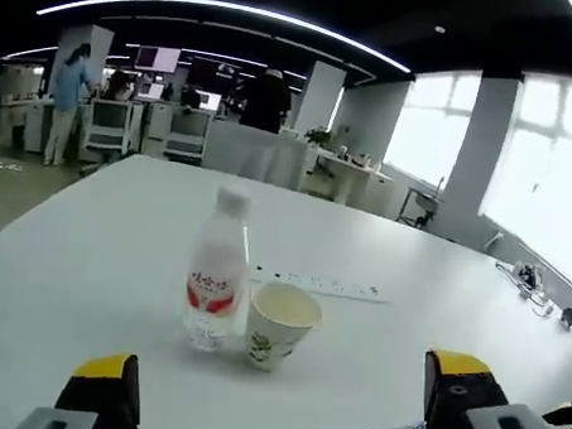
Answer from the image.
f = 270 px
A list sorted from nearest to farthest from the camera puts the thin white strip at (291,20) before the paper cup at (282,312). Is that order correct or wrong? wrong
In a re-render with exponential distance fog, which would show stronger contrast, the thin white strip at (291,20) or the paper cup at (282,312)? the paper cup
